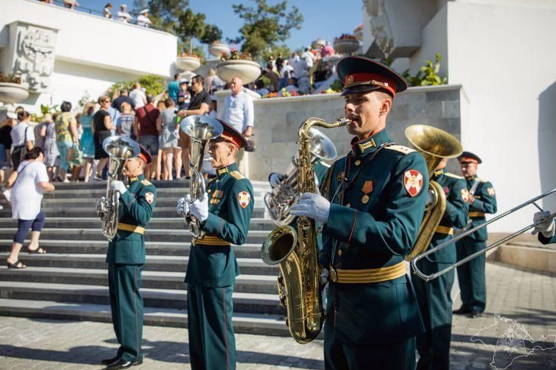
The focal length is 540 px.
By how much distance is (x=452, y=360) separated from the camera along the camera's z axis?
5867 mm

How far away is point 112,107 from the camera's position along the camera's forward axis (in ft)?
49.8

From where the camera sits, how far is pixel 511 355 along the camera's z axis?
19.7ft

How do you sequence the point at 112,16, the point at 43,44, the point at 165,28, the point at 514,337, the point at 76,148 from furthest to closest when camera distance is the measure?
the point at 165,28 → the point at 112,16 → the point at 43,44 → the point at 76,148 → the point at 514,337

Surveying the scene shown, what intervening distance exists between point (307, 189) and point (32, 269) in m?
8.18

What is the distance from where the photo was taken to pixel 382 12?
15.4 m

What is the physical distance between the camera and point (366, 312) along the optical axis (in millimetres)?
2857

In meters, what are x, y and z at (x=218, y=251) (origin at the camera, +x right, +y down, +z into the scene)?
(-0.53, 0.59, 4.74)

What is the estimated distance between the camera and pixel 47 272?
956 centimetres

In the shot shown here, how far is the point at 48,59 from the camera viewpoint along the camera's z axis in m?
28.5

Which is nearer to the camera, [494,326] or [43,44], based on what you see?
[494,326]

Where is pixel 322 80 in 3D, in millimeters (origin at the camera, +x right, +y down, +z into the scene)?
(1755, -4118, 21034)

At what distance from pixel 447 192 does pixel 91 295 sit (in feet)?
18.6

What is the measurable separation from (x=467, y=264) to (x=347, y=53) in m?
14.8

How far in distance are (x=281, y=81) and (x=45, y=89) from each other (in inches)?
572

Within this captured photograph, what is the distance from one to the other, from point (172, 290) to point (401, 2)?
34.2 ft

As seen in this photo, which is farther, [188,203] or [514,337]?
[514,337]

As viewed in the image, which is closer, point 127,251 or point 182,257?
point 127,251

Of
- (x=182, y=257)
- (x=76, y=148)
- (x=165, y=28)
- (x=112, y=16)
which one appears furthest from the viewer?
(x=165, y=28)

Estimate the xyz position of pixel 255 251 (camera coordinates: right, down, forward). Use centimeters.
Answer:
(-37, 109, 884)

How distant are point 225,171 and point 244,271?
3800 mm

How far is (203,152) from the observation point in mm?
4590

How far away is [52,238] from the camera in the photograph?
11006 mm
